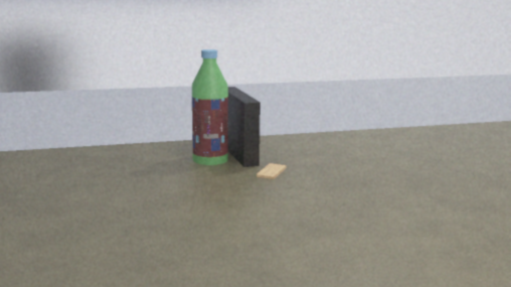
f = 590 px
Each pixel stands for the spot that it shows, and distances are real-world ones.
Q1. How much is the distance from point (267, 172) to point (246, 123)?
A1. About 0.098 meters

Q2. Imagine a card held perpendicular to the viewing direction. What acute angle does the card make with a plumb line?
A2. About 16°

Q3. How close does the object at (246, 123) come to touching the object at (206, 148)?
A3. About 0.013 meters

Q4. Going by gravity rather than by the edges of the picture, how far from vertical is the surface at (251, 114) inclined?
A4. About 0°

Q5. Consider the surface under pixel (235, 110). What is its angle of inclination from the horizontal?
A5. About 90°

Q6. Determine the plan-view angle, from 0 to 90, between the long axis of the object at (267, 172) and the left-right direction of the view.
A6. About 68°

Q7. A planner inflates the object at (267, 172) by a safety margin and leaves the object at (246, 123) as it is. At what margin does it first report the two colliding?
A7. About 0.017 meters

